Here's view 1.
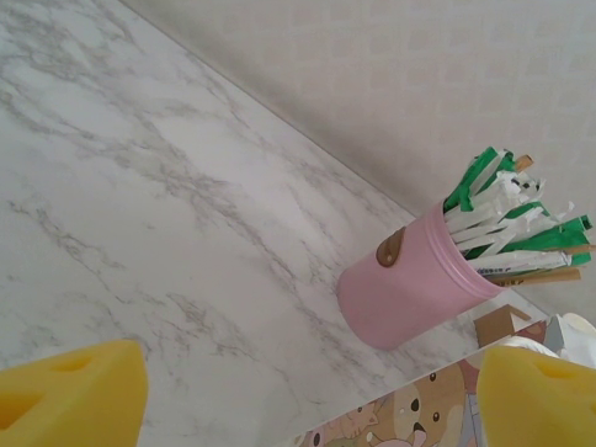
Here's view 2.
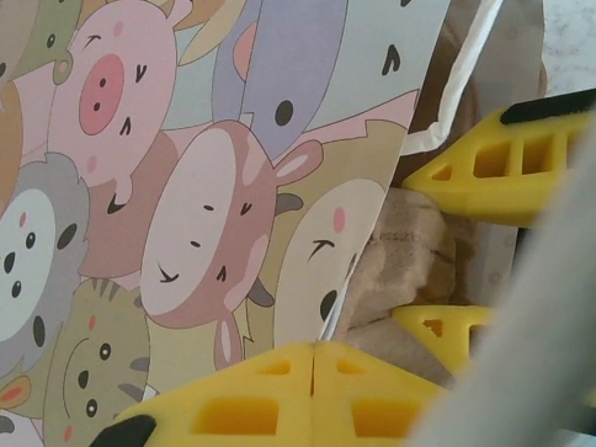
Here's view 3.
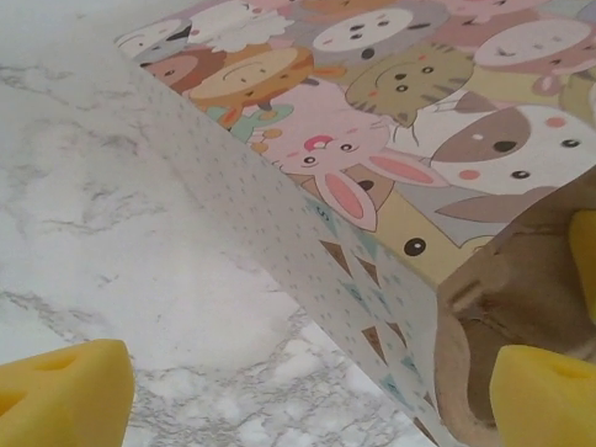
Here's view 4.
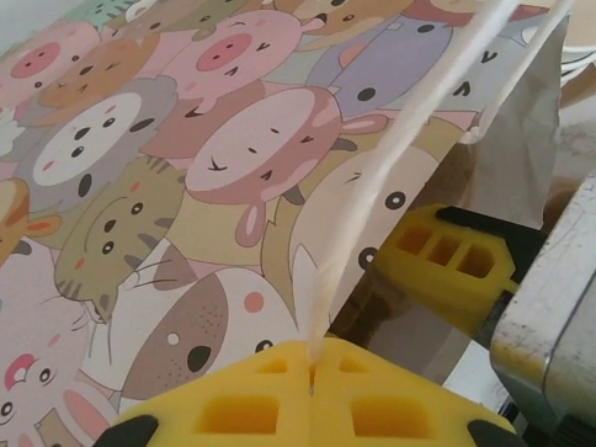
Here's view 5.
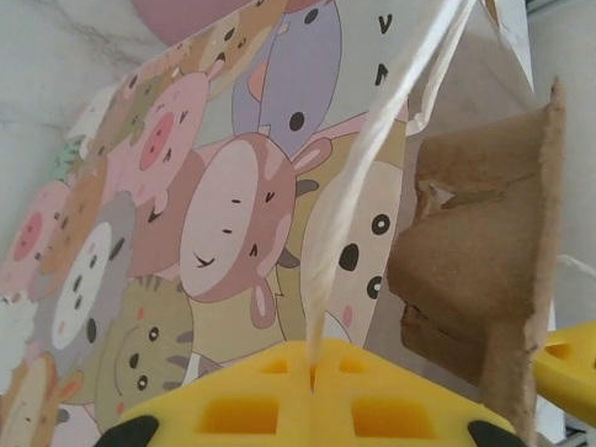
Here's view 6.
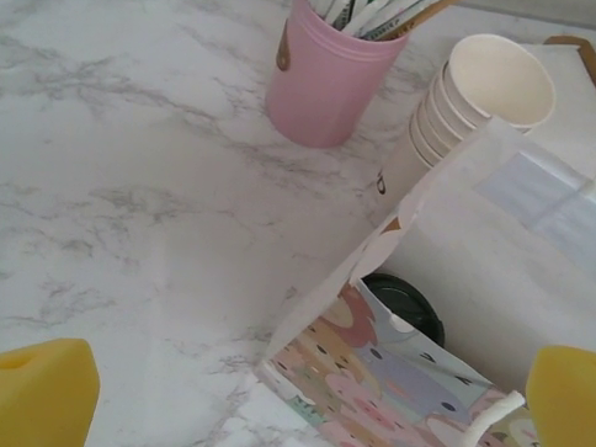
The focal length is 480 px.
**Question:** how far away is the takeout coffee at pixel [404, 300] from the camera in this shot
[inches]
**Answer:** 12.9in

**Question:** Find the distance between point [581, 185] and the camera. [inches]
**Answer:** 8.8in

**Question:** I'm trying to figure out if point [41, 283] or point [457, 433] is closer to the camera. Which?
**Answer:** point [457, 433]

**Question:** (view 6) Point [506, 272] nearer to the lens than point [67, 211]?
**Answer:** yes

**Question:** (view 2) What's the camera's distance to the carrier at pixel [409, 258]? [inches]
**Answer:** 5.2in

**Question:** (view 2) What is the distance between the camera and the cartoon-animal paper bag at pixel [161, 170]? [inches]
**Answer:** 6.9in

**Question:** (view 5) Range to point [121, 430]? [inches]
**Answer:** 2.4in

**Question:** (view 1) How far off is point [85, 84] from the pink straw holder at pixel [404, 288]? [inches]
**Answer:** 14.8in

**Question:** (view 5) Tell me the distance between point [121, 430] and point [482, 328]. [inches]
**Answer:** 3.9in

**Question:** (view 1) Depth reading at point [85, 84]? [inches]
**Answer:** 19.0in

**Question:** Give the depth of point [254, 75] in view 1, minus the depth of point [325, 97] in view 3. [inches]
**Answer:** 18.1in

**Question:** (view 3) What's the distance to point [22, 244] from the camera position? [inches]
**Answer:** 13.0in

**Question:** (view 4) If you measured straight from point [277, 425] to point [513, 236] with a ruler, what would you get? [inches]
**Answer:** 4.2in

